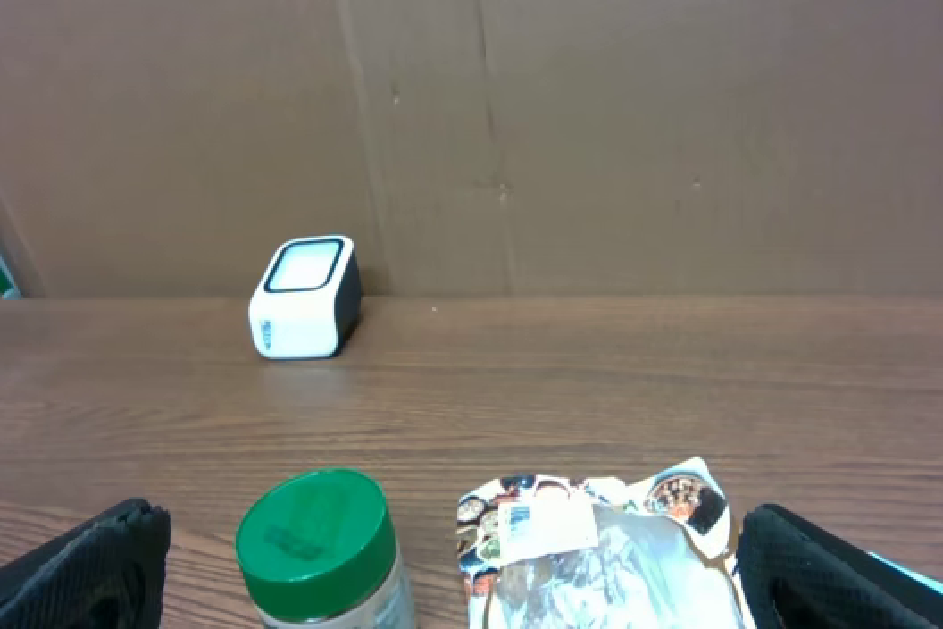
I'm aiming for the packet: left or right from here? Tell me briefly. Measured against the claw, the packet lies right.
Are my finger tips less than 10cm off from the green cap? Nope
How far above or below the gripper's pointing line is the packet in the wrist camera image? [centimetres] Answer in a sentence. In the tool frame, the packet's up/down displacement from the approach line is 14.5cm down.
